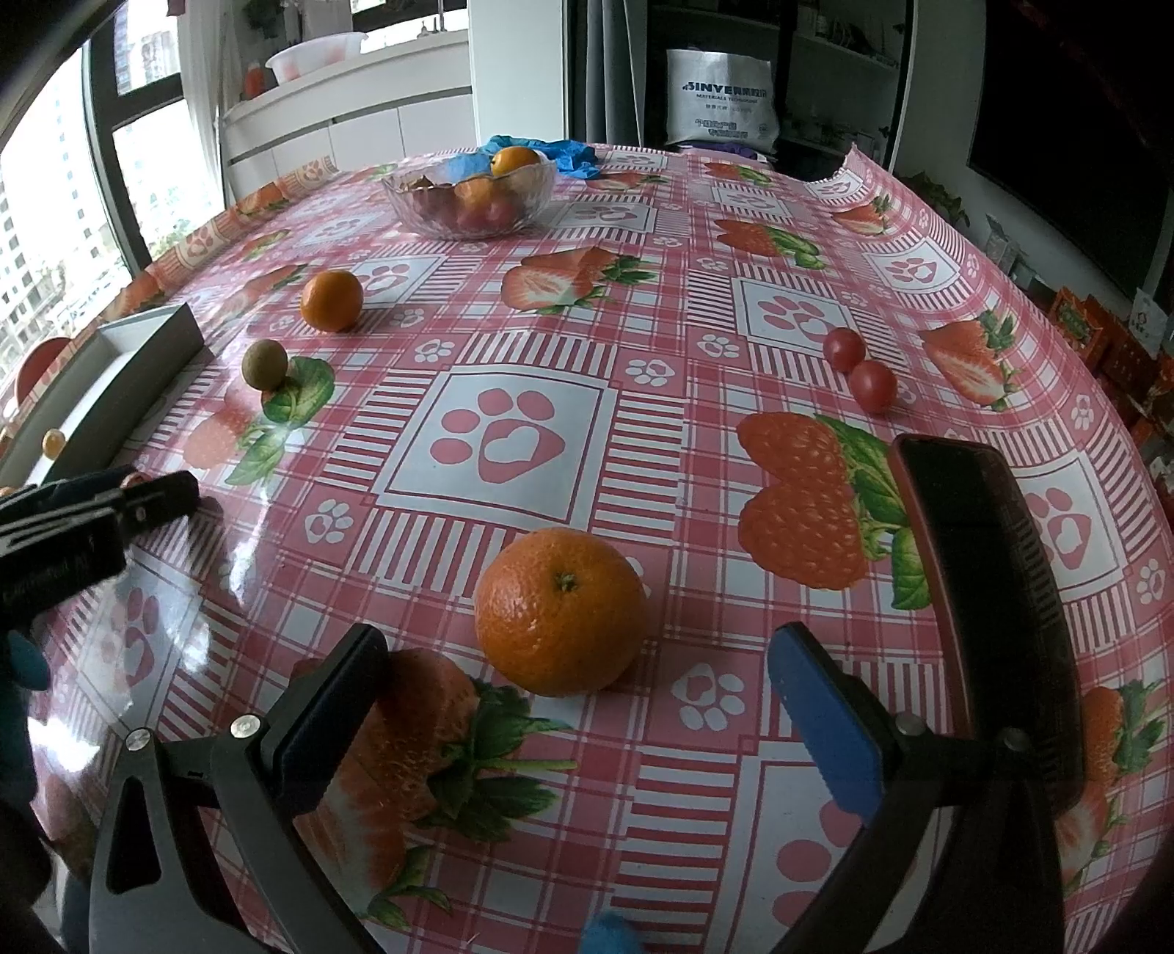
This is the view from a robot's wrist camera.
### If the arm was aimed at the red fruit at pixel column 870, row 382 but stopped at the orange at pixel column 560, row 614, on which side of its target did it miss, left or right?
left

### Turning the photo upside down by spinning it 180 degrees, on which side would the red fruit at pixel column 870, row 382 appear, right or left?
left

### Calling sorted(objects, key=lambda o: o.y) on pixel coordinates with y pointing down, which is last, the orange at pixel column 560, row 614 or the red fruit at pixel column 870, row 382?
the orange

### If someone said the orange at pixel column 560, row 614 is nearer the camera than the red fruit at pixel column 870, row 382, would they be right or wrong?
right

